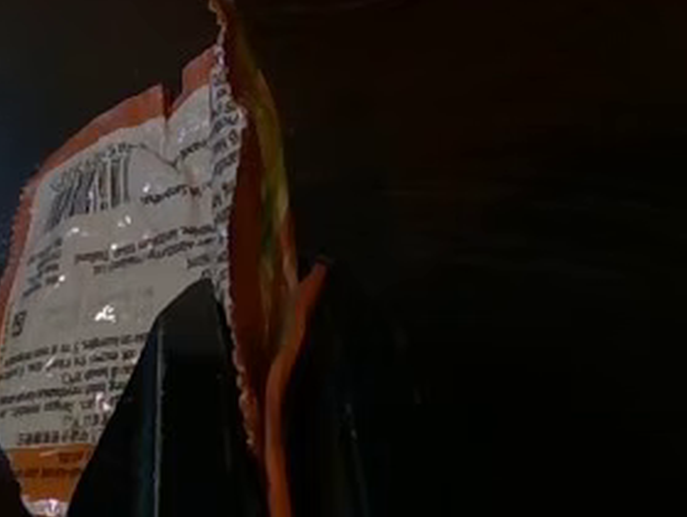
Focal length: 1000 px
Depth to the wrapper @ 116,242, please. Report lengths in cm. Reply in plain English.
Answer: Seen from the camera, the wrapper @ 116,242 lies at a depth of 14.1 cm.
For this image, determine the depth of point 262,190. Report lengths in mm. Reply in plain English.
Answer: In camera coordinates, point 262,190 has a depth of 111 mm.
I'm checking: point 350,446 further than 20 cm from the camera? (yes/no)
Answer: No.
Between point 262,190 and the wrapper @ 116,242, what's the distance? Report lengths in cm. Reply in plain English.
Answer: Point 262,190 and the wrapper @ 116,242 sit about 3.9 cm from each other.
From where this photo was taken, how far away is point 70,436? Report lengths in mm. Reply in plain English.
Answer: The range from the camera to point 70,436 is 129 mm.
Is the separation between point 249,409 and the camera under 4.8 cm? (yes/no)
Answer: No.
